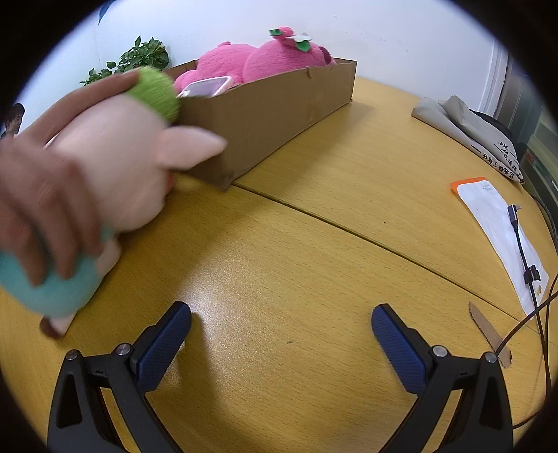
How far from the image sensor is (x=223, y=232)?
150mm

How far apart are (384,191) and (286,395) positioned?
0.585 feet

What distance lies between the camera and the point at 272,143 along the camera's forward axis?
0.198m

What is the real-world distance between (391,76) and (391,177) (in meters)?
0.715

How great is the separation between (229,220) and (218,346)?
0.296ft

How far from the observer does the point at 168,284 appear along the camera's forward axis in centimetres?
12.5

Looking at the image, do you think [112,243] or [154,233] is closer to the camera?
[112,243]

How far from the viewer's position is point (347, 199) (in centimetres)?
17.0

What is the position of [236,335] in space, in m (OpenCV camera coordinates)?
(-0.024, 0.052, 0.108)

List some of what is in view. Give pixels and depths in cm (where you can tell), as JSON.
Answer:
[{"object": "pink plush", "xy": [265, 59]}, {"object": "pig plush", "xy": [119, 164], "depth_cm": 9.0}]

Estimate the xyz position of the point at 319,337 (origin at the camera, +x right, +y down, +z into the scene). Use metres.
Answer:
(0.021, 0.053, 0.108)

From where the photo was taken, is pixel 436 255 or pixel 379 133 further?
pixel 379 133

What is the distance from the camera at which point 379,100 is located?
38.2cm

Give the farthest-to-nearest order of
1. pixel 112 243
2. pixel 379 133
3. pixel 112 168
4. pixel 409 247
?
pixel 379 133
pixel 409 247
pixel 112 243
pixel 112 168

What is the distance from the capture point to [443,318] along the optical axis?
0.107 metres

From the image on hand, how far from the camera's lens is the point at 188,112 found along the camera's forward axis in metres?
0.127

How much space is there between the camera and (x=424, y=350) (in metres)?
0.062

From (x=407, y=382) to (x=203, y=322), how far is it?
0.355 ft
